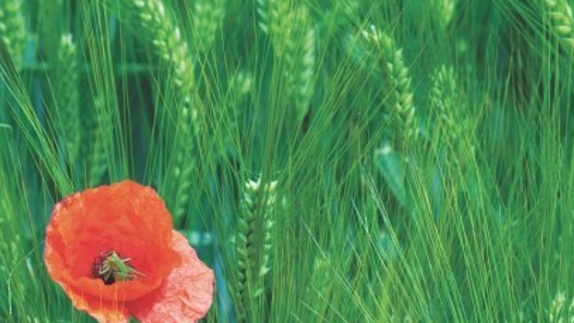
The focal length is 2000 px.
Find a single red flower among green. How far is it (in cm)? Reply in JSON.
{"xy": [127, 260], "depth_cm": 81.6}
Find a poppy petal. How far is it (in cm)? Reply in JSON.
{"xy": [178, 294], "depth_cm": 80.0}
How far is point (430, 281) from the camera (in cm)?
79.7
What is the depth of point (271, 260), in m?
0.823
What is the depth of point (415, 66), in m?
0.906
